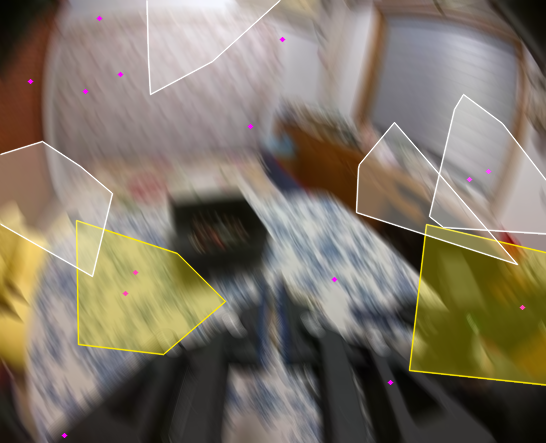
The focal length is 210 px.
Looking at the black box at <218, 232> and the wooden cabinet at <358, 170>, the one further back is the wooden cabinet.
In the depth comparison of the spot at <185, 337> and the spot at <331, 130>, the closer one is the spot at <185, 337>.
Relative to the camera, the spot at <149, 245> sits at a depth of 30.1 cm.
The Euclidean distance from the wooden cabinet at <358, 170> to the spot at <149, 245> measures 147.3 cm.
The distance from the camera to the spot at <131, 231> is 31.6 cm.
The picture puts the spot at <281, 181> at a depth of 128.3 cm.
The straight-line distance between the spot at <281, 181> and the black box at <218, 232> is 99.4 cm.
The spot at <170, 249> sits 30.5 cm from the camera.
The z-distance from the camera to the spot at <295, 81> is 191.5 cm.
